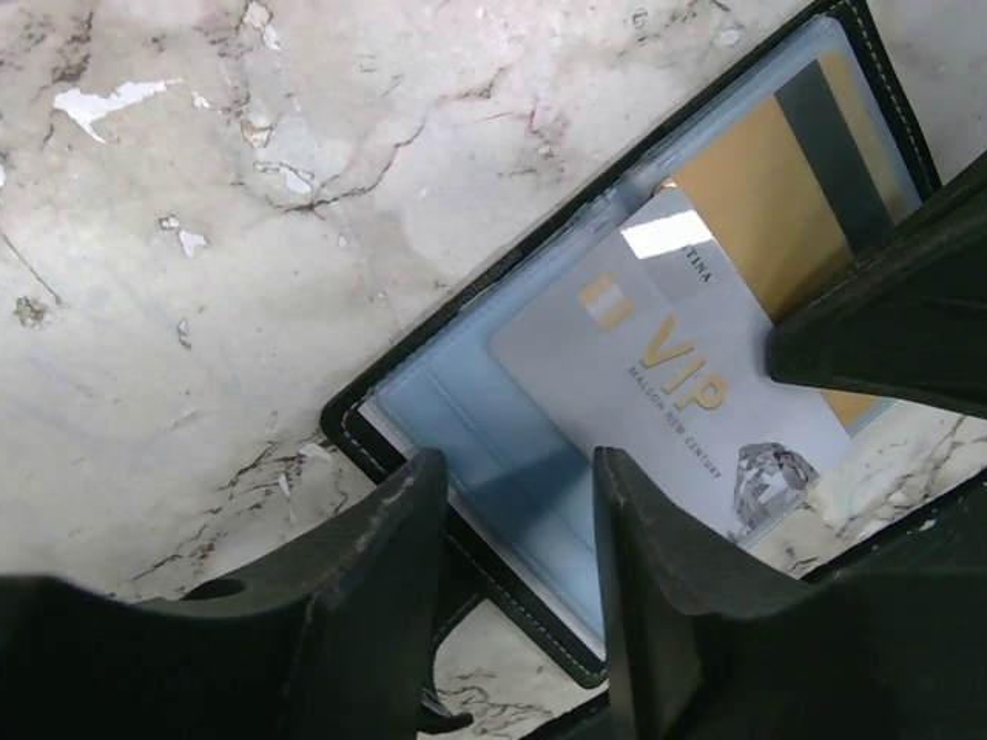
need to line the fingers up with the card holder seen at (x=437, y=393), which way, left or right? -> It's left for the card holder seen at (x=437, y=393).
Give me the range from the camera to the card holder seen at (x=437, y=393). (Unit: mm) -> It's roughly 151 millimeters from the lens.
